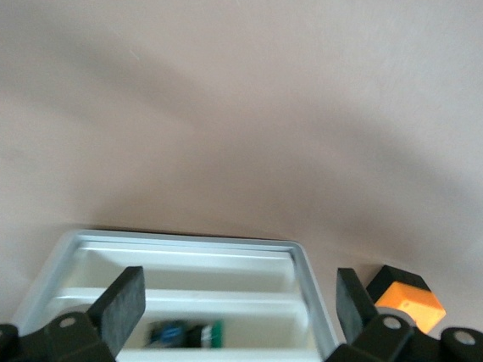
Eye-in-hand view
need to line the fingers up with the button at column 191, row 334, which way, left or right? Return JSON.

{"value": "left"}

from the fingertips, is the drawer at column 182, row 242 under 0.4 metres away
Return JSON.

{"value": true}

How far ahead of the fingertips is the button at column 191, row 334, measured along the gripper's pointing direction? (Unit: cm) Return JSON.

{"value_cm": 17.2}

